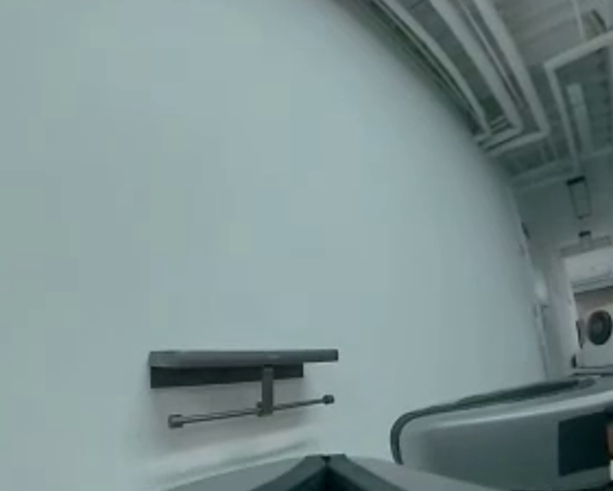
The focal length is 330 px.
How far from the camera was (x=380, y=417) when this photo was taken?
2.226ft

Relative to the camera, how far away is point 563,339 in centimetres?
318.7

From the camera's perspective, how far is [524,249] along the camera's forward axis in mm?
2449

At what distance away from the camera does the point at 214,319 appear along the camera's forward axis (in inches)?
19.53

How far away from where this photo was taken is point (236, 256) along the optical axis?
56.2cm

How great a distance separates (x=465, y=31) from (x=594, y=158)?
2330 mm

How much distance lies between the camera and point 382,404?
69.6 centimetres

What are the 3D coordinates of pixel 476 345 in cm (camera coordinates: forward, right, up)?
(118.1, 68.2, -38.9)

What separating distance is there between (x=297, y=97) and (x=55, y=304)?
0.725m

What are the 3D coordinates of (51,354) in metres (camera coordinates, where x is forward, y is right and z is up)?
(0.330, -0.310, -0.121)

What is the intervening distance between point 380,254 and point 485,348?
0.782 m

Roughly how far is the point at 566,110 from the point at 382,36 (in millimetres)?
1578

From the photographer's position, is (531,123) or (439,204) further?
(531,123)

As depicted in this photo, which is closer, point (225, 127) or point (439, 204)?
point (225, 127)

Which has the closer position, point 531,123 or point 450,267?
point 450,267

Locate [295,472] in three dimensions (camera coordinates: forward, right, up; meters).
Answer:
(0.088, -0.004, -0.070)

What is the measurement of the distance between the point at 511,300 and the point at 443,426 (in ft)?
6.675

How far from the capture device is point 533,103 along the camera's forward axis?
1.911 m

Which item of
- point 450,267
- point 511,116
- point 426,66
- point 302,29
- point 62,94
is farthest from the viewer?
point 511,116

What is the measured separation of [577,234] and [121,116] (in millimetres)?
4769

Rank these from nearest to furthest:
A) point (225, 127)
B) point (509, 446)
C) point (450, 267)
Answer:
point (509, 446)
point (225, 127)
point (450, 267)

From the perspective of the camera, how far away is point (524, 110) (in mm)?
2048

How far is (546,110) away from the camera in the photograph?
2.265 metres
